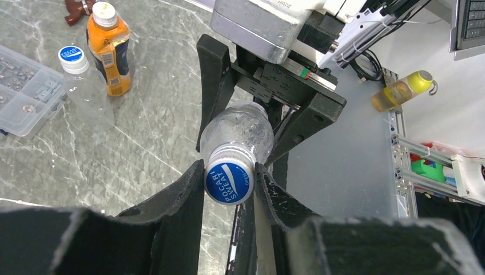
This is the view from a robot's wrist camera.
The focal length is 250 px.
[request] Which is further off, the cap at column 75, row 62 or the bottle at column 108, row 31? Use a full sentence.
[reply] When the cap at column 75, row 62 and the bottle at column 108, row 31 are compared by camera distance, the farther is the bottle.
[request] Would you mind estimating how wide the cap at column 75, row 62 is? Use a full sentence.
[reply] The breadth of the cap at column 75, row 62 is about 1.3 inches.
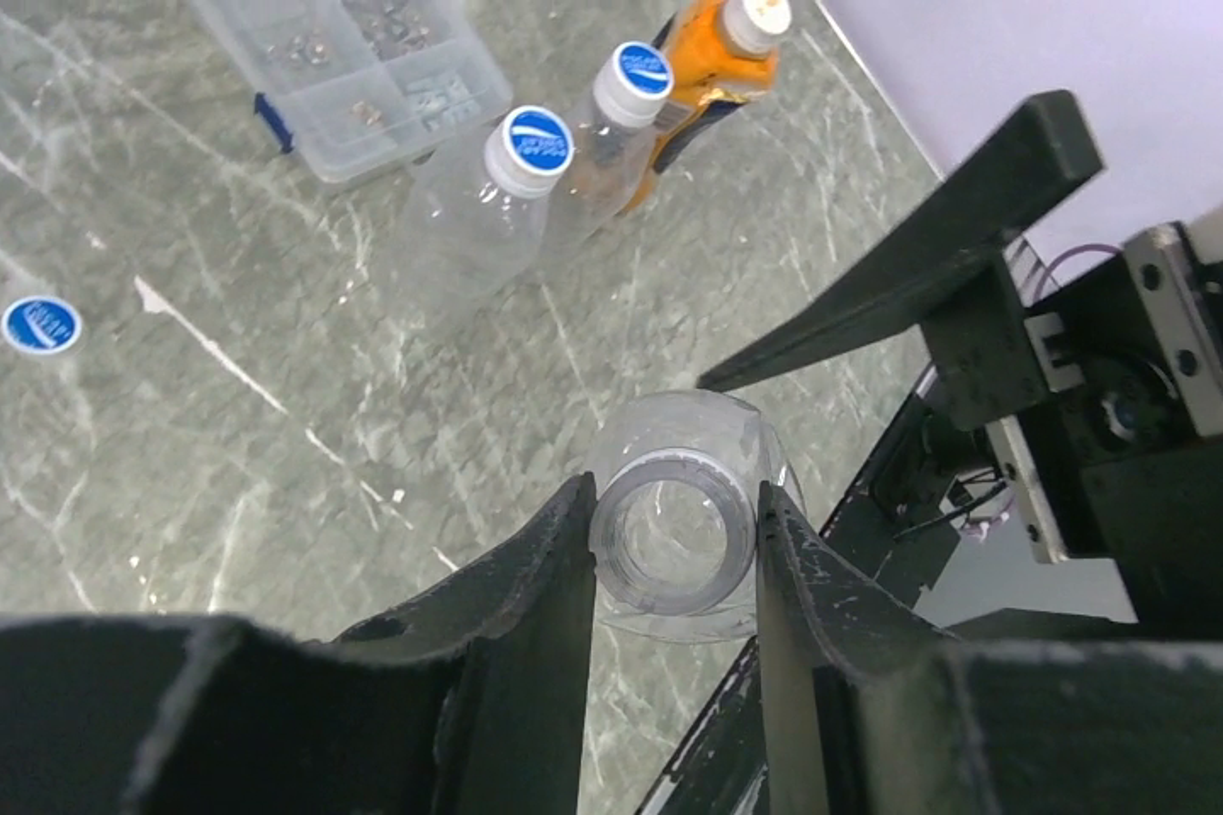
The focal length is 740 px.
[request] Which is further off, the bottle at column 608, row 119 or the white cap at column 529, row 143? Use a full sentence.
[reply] When the bottle at column 608, row 119 and the white cap at column 529, row 143 are compared by camera distance, the farther is the bottle.
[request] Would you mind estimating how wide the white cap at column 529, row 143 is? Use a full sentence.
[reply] The breadth of the white cap at column 529, row 143 is about 1.2 inches.
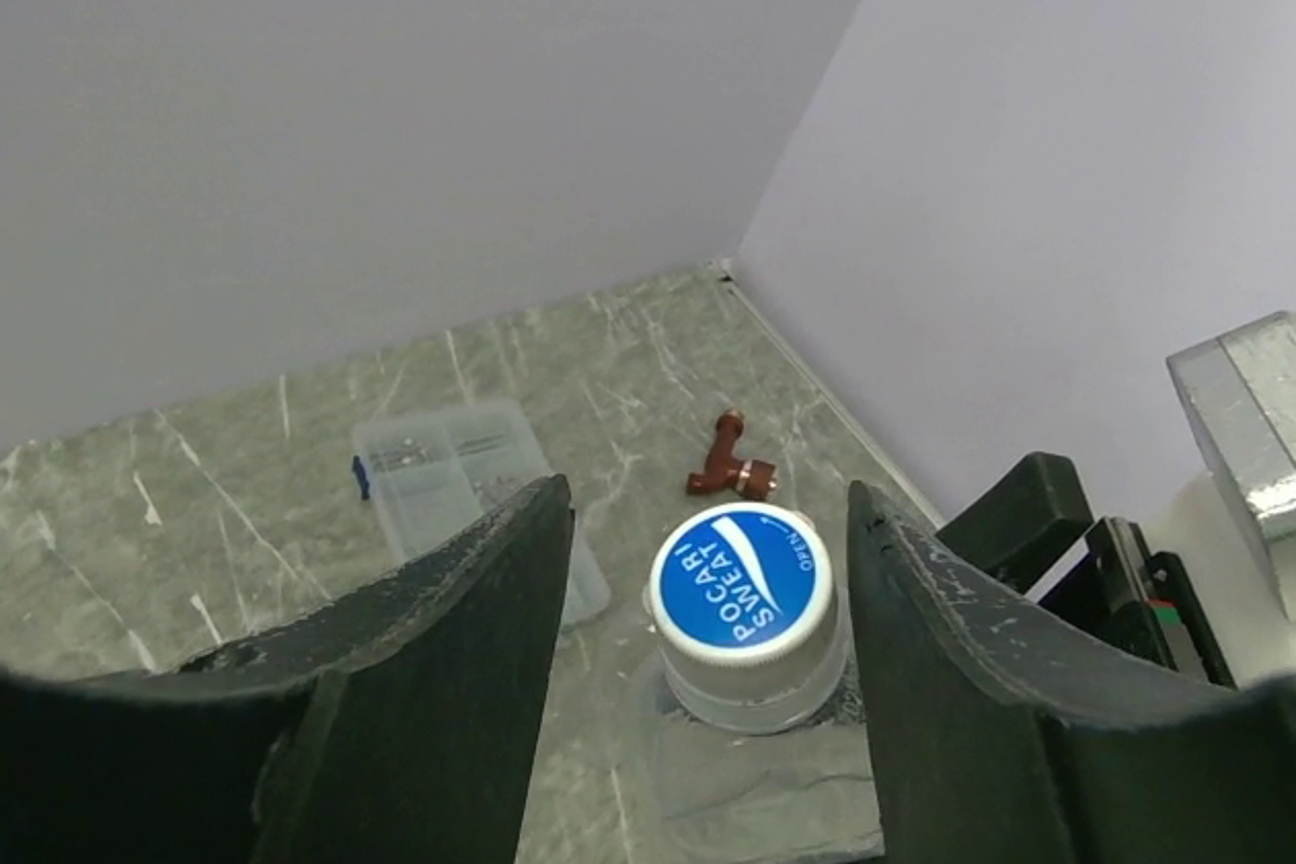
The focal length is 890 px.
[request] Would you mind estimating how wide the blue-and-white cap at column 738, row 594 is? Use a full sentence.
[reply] The breadth of the blue-and-white cap at column 738, row 594 is about 1.1 inches.
